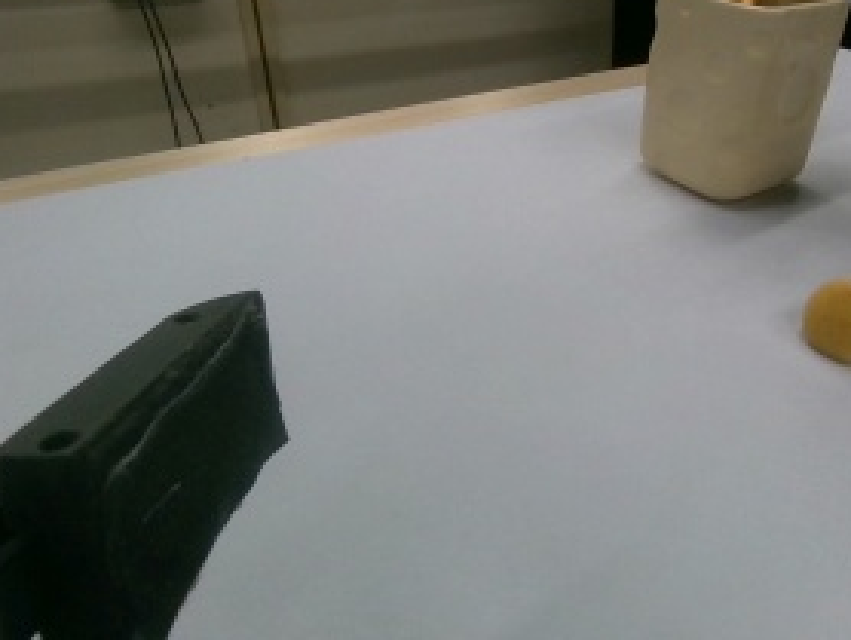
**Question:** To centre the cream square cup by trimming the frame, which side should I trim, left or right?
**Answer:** left

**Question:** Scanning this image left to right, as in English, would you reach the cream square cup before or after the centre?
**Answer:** after

